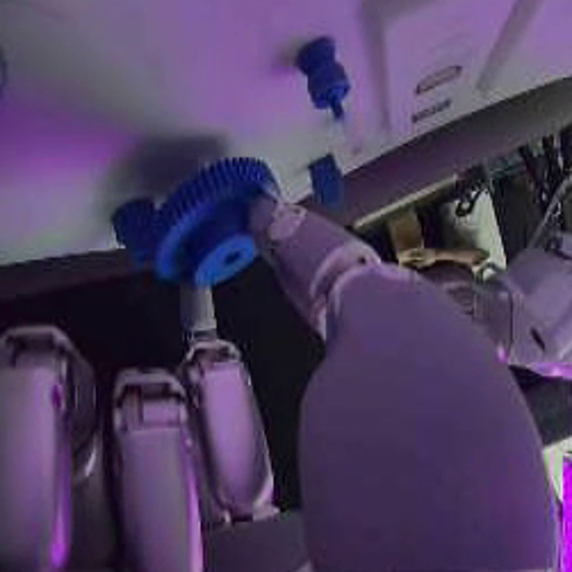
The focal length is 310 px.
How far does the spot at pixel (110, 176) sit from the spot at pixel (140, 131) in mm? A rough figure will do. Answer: ~25 mm
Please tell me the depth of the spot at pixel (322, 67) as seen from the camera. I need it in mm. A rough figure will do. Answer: About 98 mm.
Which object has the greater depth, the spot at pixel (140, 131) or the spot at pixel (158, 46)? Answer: The spot at pixel (140, 131) lies farther out.
